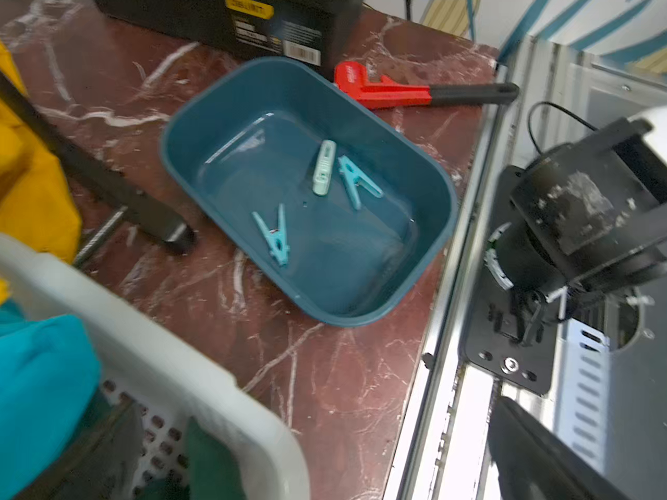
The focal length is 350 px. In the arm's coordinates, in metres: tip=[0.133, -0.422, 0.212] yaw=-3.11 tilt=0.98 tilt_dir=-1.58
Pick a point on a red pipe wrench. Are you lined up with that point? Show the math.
Red pipe wrench: at (389, 89)
Going straight down, the gripper lands at: (300, 418)
Offset right in the image ≈ 0.097 m
Offset up in the image ≈ 0.313 m
Image right, in the arm's axes = (cos(yaw), sin(yaw)) = (cos(-3.11), sin(-3.11)) = (-1.000, -0.032)
Image up, in the arm's axes = (-sin(yaw), cos(yaw)) = (0.032, -1.000)
Move = offset right * image right + offset up * image up = 0.097 * (-1.000, -0.032) + 0.313 * (0.032, -1.000) = (-0.087, -0.316) m
Goal = tip + move = (0.133, -0.422) + (-0.087, -0.316) = (0.046, -0.738) m
Length of the move = sqrt((-0.087)^2 + (-0.316)^2) = 0.328 m
Lined up (within 0.02 m)? 0.328 >= 0.02, so no
